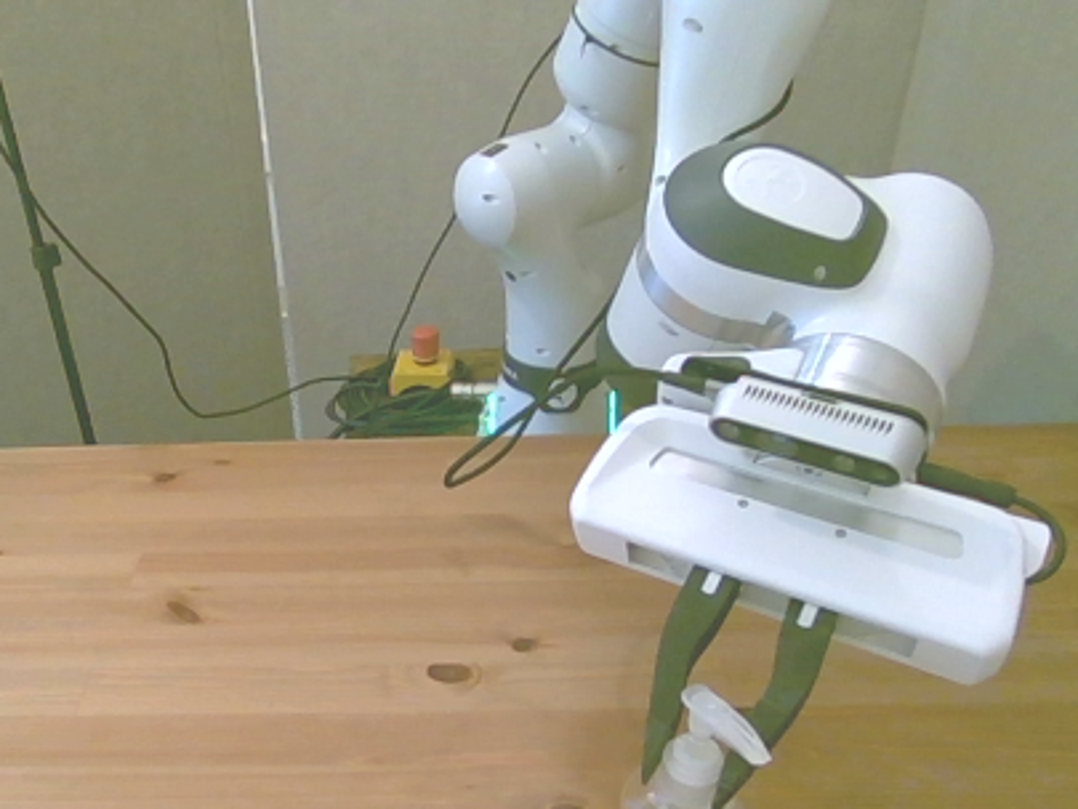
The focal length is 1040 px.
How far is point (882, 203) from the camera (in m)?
0.526
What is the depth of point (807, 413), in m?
0.478
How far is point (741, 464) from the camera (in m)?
0.500
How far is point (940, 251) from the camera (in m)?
0.509
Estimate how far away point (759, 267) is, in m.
0.501
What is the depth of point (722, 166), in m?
0.513
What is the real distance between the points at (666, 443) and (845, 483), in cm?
8.4
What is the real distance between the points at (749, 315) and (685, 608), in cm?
15.9
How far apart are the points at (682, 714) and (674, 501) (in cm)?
10.2
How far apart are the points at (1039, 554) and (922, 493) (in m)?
0.053
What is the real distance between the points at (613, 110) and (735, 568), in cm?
34.1
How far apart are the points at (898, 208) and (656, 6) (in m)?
0.200
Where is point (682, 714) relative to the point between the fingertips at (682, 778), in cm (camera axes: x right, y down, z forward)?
0.4, -2.4, 1.4
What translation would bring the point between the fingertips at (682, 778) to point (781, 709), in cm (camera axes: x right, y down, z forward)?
4.3, -2.9, 0.3
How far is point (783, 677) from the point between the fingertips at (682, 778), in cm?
6.1
